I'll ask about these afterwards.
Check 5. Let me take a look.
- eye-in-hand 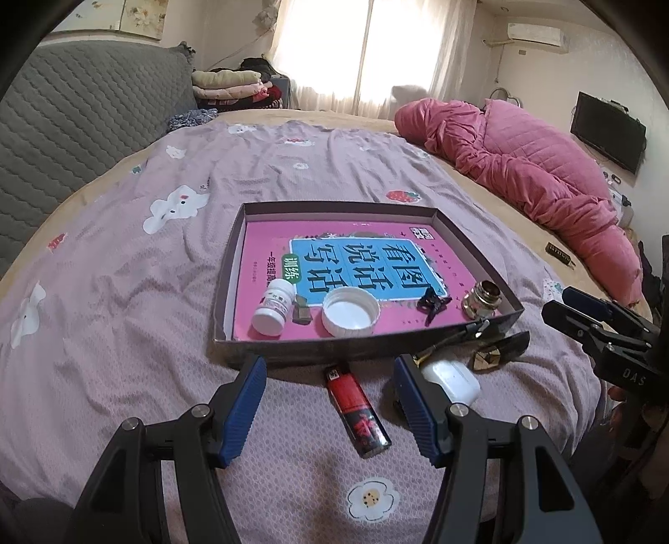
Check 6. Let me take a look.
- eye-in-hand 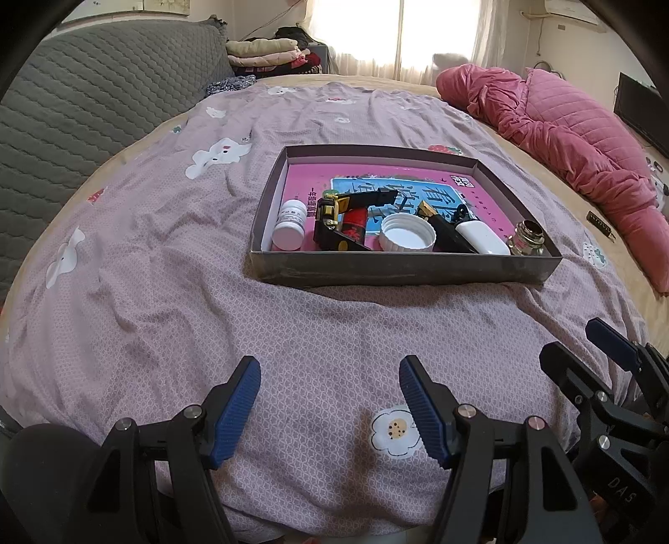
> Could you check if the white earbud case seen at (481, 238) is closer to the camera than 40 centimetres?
Yep.
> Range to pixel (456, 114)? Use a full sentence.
From the viewpoint of this photo, pixel (456, 114) is 60.6 centimetres away.
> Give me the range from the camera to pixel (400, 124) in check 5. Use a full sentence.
As far as I can tell, pixel (400, 124) in check 5 is 96.0 centimetres from the camera.
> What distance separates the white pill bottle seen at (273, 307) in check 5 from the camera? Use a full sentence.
The white pill bottle seen at (273, 307) in check 5 is at a depth of 19.6 centimetres.
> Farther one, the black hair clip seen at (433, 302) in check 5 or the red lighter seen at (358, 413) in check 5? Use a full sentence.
Of the two, the black hair clip seen at (433, 302) in check 5 and the red lighter seen at (358, 413) in check 5, the farther is the black hair clip.
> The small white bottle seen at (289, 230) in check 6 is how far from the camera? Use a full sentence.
The distance from the camera to the small white bottle seen at (289, 230) in check 6 is 20.0 centimetres.
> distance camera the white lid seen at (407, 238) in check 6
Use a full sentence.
The scene depth at the white lid seen at (407, 238) in check 6 is 21.2 centimetres.
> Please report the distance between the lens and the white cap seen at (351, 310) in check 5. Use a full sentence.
Looking through the camera, the white cap seen at (351, 310) in check 5 is about 22.3 centimetres away.
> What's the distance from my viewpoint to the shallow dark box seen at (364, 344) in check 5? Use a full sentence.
The shallow dark box seen at (364, 344) in check 5 has a depth from the camera of 18.8 centimetres.
